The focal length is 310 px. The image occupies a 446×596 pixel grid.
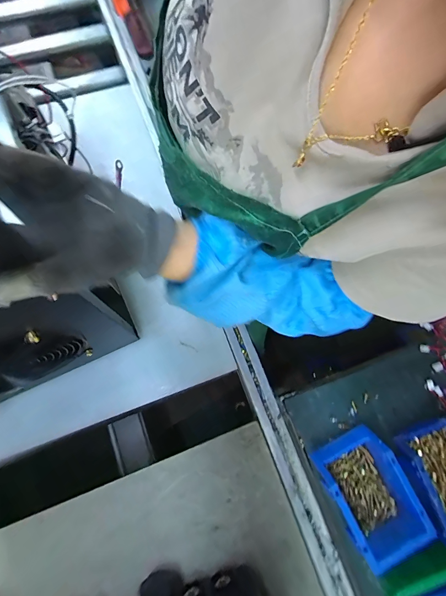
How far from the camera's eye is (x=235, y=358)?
0.586 metres

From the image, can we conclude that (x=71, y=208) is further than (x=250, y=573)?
No

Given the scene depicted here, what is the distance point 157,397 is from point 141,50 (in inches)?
32.43

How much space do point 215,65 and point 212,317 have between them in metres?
0.209

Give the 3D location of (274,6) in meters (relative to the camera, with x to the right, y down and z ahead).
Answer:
(0.026, -0.146, 0.154)

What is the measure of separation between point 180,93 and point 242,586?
2.008 ft

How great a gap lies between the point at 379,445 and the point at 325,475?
9.5cm

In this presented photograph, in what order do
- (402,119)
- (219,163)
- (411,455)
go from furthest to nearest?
(411,455) → (219,163) → (402,119)

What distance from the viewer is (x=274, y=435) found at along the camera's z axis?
57.6cm

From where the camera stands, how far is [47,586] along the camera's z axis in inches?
20.14

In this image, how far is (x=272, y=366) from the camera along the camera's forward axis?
40.60 inches

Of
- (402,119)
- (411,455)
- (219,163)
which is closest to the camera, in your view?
(402,119)

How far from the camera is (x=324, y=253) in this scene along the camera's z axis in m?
0.223

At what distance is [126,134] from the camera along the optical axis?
0.686 m

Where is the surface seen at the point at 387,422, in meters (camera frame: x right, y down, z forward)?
(0.276, 0.208, 0.526)

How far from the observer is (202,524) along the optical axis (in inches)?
20.83

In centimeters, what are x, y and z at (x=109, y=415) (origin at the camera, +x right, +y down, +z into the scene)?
(-20.1, 20.8, 55.4)

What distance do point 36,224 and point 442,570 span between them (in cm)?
68.3

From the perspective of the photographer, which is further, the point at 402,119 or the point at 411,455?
the point at 411,455

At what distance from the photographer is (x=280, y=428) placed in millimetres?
558

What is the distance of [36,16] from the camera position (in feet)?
2.736

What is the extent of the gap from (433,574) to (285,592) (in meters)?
0.229
